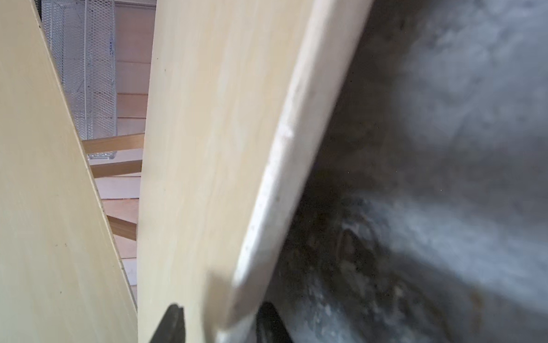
Prompt: the depth at the surface at (366, 246)? A rough figure will do.
Response: about 9 cm

Prompt: Estimate the camera's range to the surface at (417, 10). A rough figure will do.
Response: about 7 cm

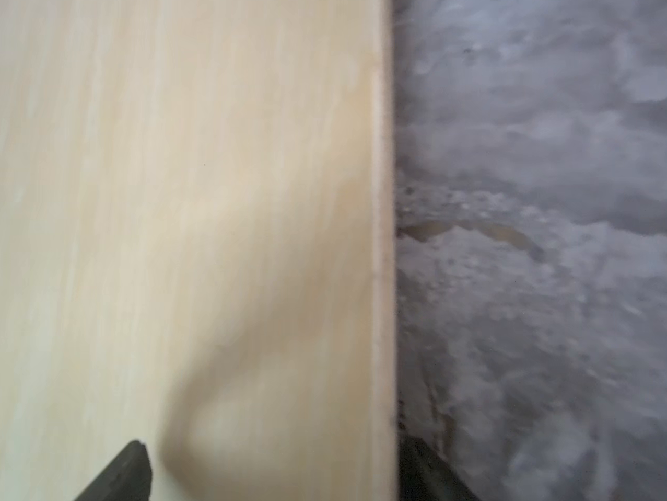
Prompt: the depth at the surface at (528, 322)? A rough figure will do.
Response: about 9 cm

Prompt: Estimate the camera's range to the surface at (168, 420). A rough figure will do.
Response: about 10 cm

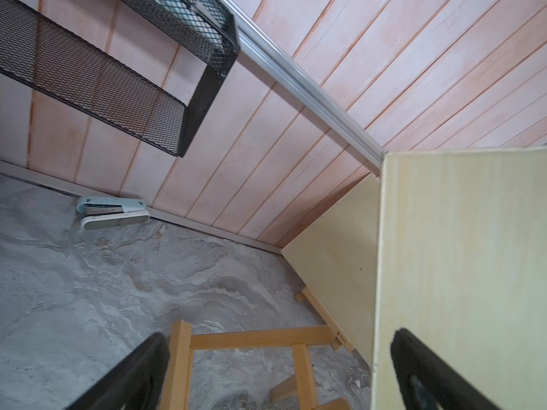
Prompt: the depth at the surface at (205, 235)? A rough figure will do.
Response: about 54 cm

Prompt: Estimate the camera's range to the surface at (411, 242). A rough figure will do.
Response: about 14 cm

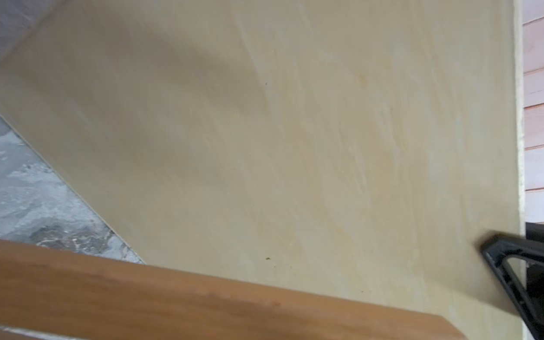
Prompt: the depth at the surface at (90, 127)? A rough figure will do.
Response: about 21 cm

Prompt: Estimate the camera's range to the surface at (28, 219). A rough figure will do.
Response: about 22 cm

